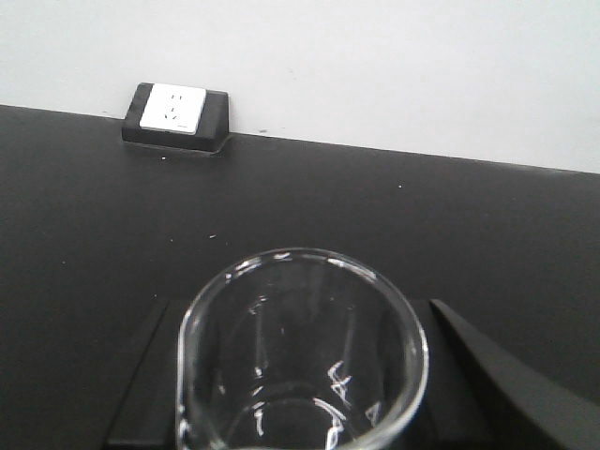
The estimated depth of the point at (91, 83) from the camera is 30.7 inches.
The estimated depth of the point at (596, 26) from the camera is 24.9 inches.
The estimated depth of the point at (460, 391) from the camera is 3.4 inches.
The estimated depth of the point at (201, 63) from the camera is 28.9 inches.
